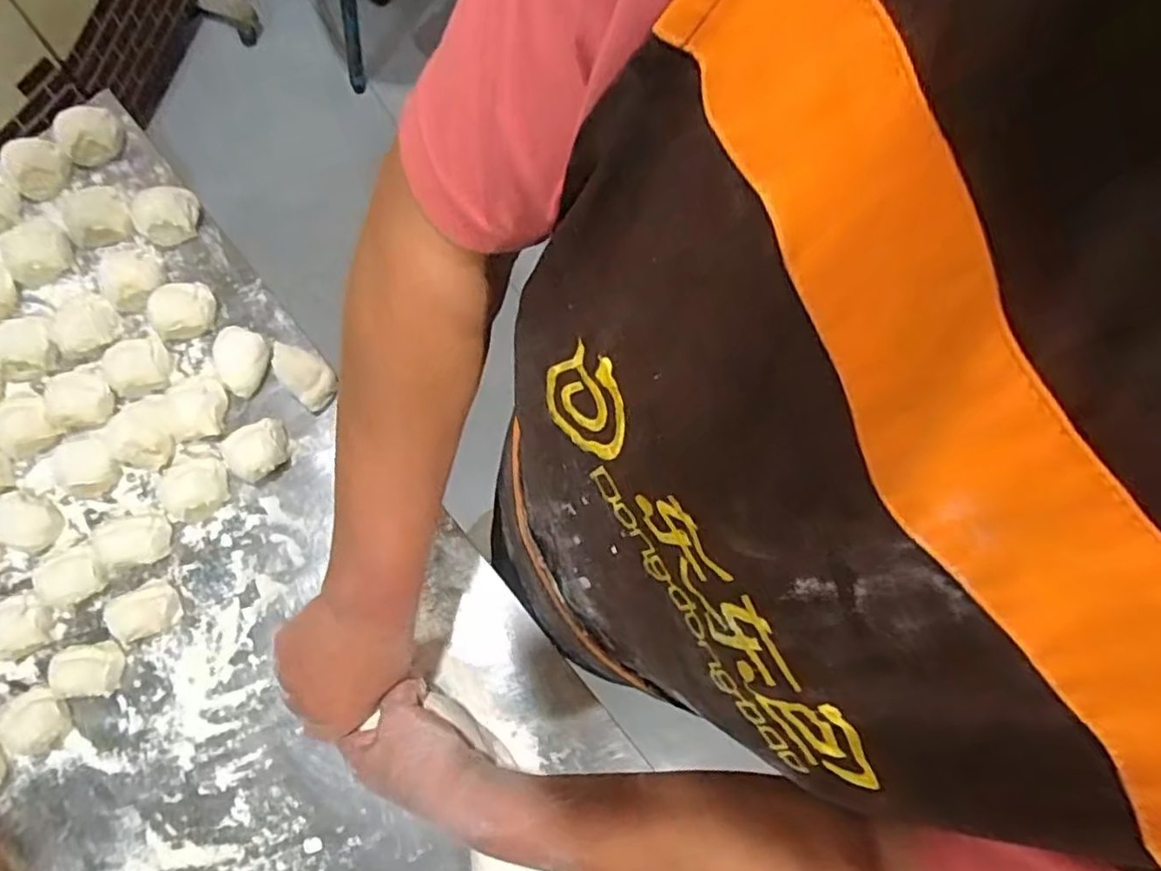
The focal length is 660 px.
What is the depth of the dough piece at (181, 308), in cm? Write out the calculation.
Edges: (145, 312), (217, 312)
True span ≈ 6.3 cm
Apparent span = 217 − 145 = 72 px
Depth = focal length × true span / apparent span = 660 × 6.3 / 72 = 57.8 cm
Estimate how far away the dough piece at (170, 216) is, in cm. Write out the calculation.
Edges: (130, 216), (201, 216)
True span ≈ 6.4 cm
Apparent span = 201 − 130 = 71 px
Depth = focal length × true span / apparent span = 660 × 6.4 / 71 = 59.5 cm
